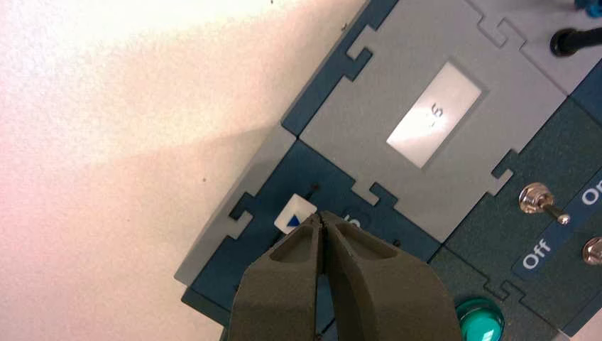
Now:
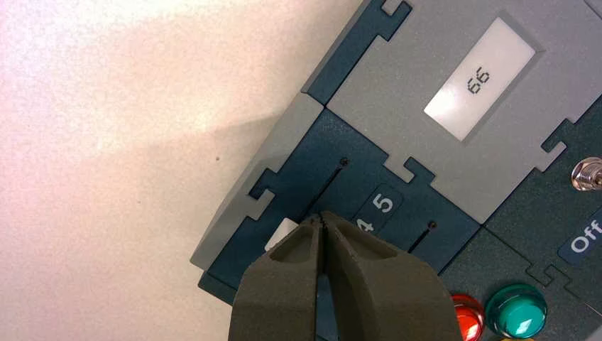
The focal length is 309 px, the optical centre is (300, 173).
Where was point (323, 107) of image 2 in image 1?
[296, 138]
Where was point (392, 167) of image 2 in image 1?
[358, 191]
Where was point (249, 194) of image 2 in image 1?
[230, 215]
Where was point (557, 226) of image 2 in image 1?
[510, 245]
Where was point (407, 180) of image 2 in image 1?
[373, 203]
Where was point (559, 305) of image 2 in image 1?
[516, 317]
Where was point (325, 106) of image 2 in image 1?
[298, 137]
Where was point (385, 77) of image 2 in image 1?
[350, 112]
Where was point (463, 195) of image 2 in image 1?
[423, 217]
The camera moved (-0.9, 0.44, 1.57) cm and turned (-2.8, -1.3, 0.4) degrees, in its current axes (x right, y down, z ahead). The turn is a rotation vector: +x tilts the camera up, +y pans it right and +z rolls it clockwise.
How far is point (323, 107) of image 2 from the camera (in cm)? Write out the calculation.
Same point in image 1: (296, 138)
Lens distortion: small
Corrected for the turn = (296, 138) rotated by (2.8, 1.3, -0.4) degrees = (303, 123)
Disparity in x = 303 - 323 = -20 px
Pixels from centre = 303 - 300 = 3 px
Depth = (focal length · move right - pixels from centre · move ahead) / disparity = (309 · (-0.9) - 3 · 1.57) / (-20) = (-278.1 - 4.71) / (-20) = -282.81 / (-20) = 14.1 cm
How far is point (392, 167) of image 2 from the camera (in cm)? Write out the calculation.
Same point in image 1: (358, 191)
Lens distortion: small
Corrected for the turn = (358, 191) rotated by (2.8, 1.3, -0.4) degrees = (365, 175)
Disparity in x = 365 - 392 = -27 px
Pixels from centre = 365 - 300 = 65 px
Depth = (focal length · move right - pixels from centre · move ahead) / disparity = (309 · (-0.9) - 65 · 1.57) / (-27) = (-278.1 - 102.05) / (-27) = -380.15 / (-27) = 14.1 cm
